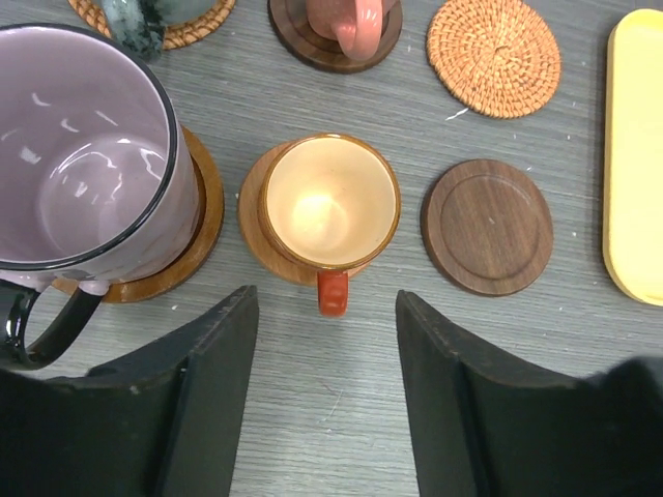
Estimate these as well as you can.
Q1. Checking: how far is the spot at pixel 546,118 from my camera right now?
A) 979 millimetres
B) 286 millimetres
C) 529 millimetres
A1. B)

Q2. For this image, determine the depth of the spot at pixel 423,231.
A) 124 millimetres
B) 253 millimetres
A2. B)

Q3. Less than 130 millimetres from the camera: is that where the spot at pixel 521,382 is?
A) Yes
B) No
A3. A)

Q4. What depth would a depth sensor at the camera report for the spot at pixel 203,103?
A) 112 millimetres
B) 245 millimetres
C) 535 millimetres
D) 51 millimetres
A4. B)

Q5. If I'm looking through this camera, how far away is the spot at pixel 249,185?
A) 235 millimetres
B) 27 millimetres
C) 55 millimetres
D) 114 millimetres
A5. A)

Q6. Please report the distance between the lens and the spot at pixel 286,151.
A) 116 millimetres
B) 186 millimetres
C) 296 millimetres
A6. B)

Q7. Guess how far the spot at pixel 432,273 is from the lens.
A) 253 millimetres
B) 129 millimetres
A7. A)

Q8. Distance of the spot at pixel 521,382 relative to the spot at pixel 249,185?
A) 54 millimetres
B) 127 millimetres
C) 196 millimetres
D) 83 millimetres
A8. C)

